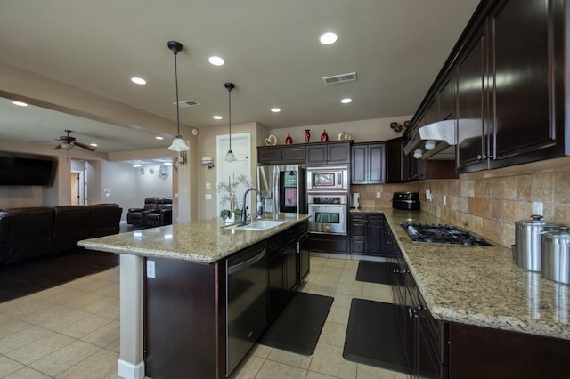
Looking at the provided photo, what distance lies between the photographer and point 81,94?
132 inches

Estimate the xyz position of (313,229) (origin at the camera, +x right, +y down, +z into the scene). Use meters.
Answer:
(0.58, 0.79, 4.79)

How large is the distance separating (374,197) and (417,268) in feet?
13.1

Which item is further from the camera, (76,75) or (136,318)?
(76,75)

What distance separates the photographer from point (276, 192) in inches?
192

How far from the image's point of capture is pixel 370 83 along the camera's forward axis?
323 cm

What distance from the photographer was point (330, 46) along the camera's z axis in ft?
7.88

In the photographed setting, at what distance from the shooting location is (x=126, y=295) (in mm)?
1695

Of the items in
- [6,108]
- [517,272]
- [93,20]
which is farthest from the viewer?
[6,108]

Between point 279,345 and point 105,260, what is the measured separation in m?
4.09

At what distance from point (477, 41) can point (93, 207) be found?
6.81 m

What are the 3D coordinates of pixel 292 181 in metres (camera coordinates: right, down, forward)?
(0.15, -0.17, 4.82)

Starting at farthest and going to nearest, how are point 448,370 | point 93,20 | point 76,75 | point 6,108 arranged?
point 6,108 → point 76,75 → point 93,20 → point 448,370

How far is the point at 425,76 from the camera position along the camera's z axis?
304 centimetres

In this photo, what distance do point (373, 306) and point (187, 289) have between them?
83.9 inches

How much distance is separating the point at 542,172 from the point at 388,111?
11.3 ft

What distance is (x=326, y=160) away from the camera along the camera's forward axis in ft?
15.5

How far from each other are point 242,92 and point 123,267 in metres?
2.72

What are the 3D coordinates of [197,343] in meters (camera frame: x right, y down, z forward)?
(-0.58, 1.02, 1.57)

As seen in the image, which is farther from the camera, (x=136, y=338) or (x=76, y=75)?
(x=76, y=75)

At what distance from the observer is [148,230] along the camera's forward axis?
7.31 feet

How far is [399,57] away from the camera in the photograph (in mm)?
2596

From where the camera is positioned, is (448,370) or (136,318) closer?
(448,370)
